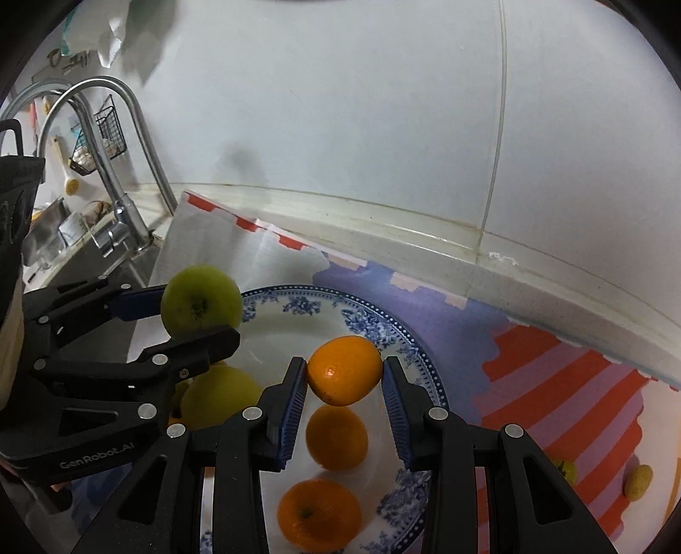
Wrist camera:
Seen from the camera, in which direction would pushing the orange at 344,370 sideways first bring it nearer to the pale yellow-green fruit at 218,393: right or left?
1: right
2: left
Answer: 2
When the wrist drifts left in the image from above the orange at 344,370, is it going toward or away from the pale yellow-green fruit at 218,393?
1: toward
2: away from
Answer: 1
